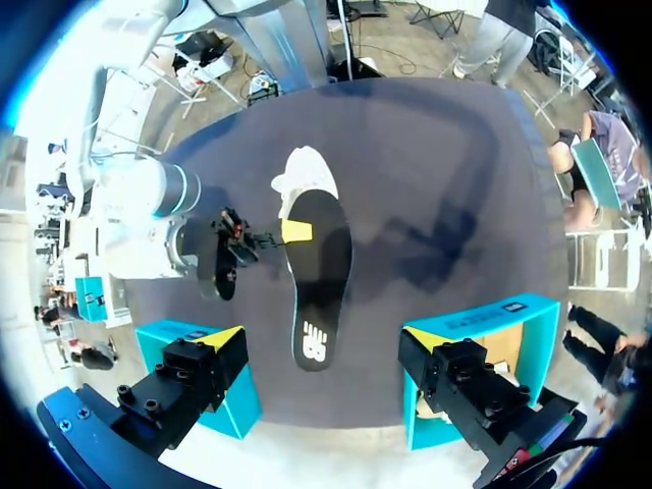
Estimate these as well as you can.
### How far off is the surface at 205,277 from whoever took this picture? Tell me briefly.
Somewhere near 9.0 inches.

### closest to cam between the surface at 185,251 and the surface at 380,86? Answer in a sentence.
That's the surface at 185,251.

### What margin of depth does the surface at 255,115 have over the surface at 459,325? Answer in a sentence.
It's 7.0 inches farther away.

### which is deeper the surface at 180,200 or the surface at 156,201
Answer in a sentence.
The farther one is the surface at 180,200.

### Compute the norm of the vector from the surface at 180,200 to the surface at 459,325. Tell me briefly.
23.1 inches

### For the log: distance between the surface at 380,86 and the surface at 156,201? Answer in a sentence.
I'd say 23.5 inches.

